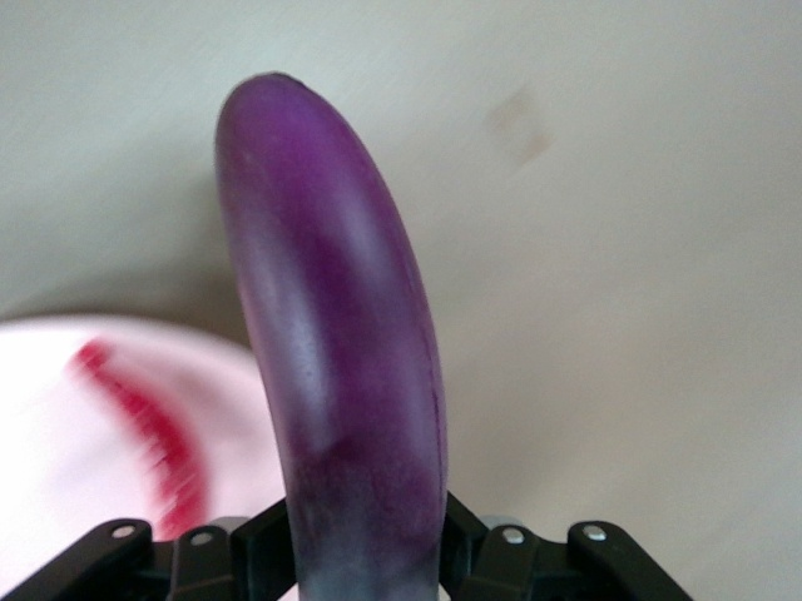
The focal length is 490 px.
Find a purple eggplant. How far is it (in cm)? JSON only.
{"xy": [335, 306], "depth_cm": 9.3}
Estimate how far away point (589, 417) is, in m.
0.265
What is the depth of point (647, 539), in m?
0.305
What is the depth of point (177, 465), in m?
0.199
